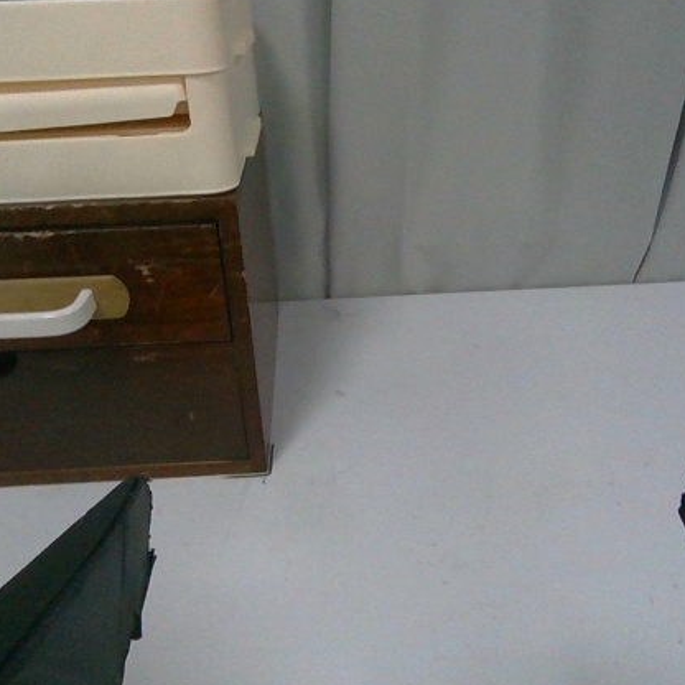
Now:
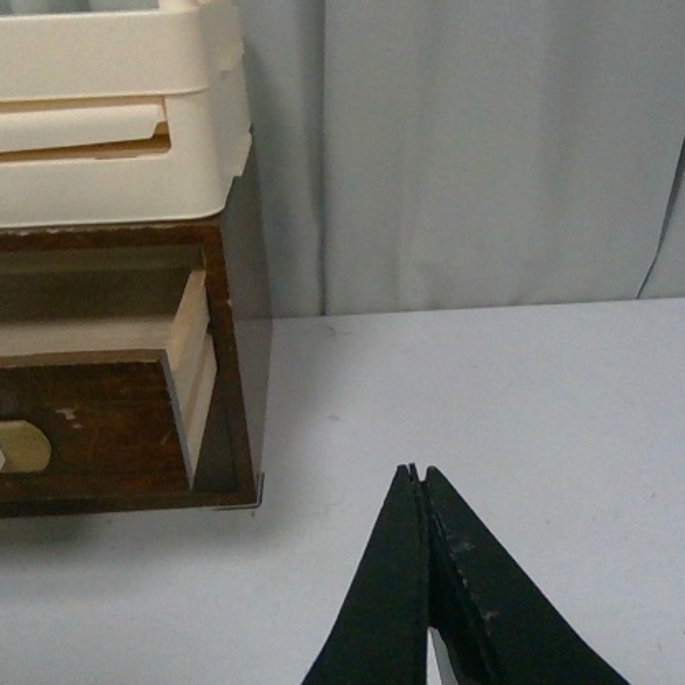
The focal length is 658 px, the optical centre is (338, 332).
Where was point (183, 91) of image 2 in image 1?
[202, 71]
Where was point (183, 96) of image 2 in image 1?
[202, 76]
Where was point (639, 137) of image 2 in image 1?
[634, 124]
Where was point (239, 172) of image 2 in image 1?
[251, 152]
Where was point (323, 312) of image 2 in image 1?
[328, 294]
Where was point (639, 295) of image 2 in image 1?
[635, 279]
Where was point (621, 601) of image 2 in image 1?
[615, 560]
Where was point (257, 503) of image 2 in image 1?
[267, 471]
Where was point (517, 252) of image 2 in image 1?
[516, 237]
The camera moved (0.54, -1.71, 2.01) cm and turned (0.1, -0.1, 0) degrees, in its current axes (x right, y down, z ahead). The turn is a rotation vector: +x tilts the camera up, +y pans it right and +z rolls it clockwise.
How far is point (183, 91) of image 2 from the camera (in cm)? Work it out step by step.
Match in image 1: (202, 71)
Lens distortion: small
Without the rotation = (202, 71) rotated by (-0.1, 0.1, 0) degrees = (203, 72)
Disparity in x = 203 - 183 = 20 px
Pixels from centre = 203 - 338 = -135 px
Depth = (focal length * move right - pixels from centre * move ahead) / disparity = (658 * 0.54 - (-135) * 2.01) / 20 = (355.32 - (-271.35)) / 20 = 626.67 / 20 = 31.3 cm
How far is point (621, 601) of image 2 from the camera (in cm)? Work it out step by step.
Match in image 1: (615, 560)
Lens distortion: small
Without the rotation = (615, 560) rotated by (-0.1, 0.1, 0) degrees = (617, 561)
Disparity in y = 561 - 601 = -40 px
Pixels from centre = 561 - 332 = 229 px
Depth = (focal length * move down - pixels from centre * move ahead) / disparity = (658 * (-1.71) - 229 * 2.01) / (-40) = (-1125.18 - 460.29) / (-40) = -1585.47 / (-40) = 39.6 cm
